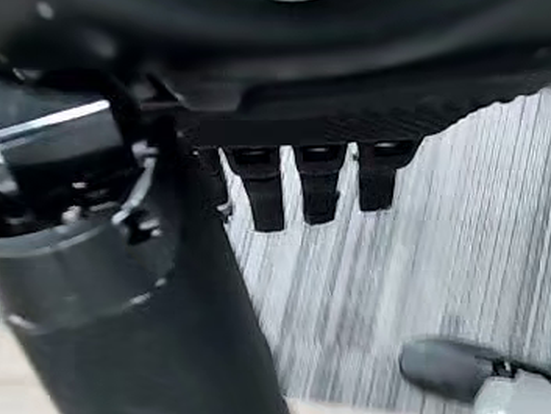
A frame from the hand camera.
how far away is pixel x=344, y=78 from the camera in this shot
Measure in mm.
Approx. 58 millimeters.
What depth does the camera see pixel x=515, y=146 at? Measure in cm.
Approx. 61.3 centimeters.
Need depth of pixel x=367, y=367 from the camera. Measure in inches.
Approx. 23.4 inches.
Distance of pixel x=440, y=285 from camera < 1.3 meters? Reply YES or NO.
YES.
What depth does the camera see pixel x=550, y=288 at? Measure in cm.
Approx. 55.5 centimeters.
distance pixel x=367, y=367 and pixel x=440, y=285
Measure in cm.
Approx. 14.2 centimeters.
